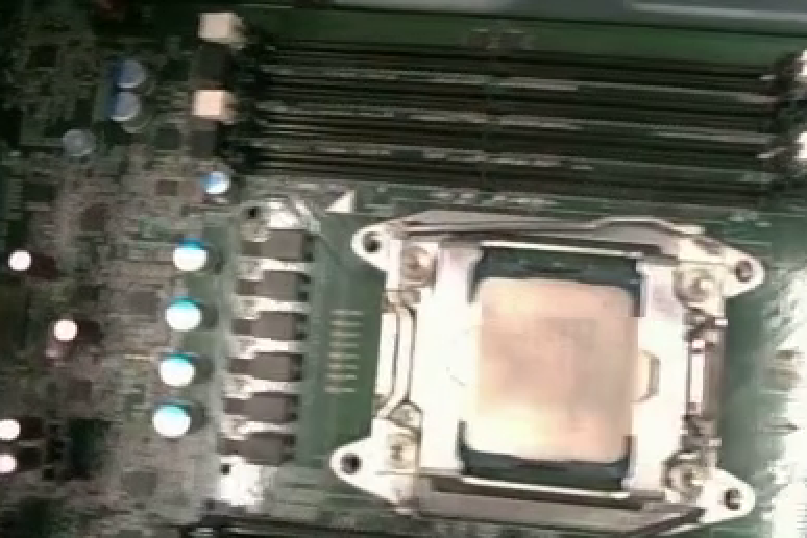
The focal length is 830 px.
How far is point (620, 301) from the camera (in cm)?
20.1
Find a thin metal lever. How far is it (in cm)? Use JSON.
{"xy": [659, 524], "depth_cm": 20.0}
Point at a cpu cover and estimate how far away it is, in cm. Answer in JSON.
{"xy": [693, 359], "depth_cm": 20.0}
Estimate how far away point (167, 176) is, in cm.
21.8
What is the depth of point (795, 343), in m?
0.20
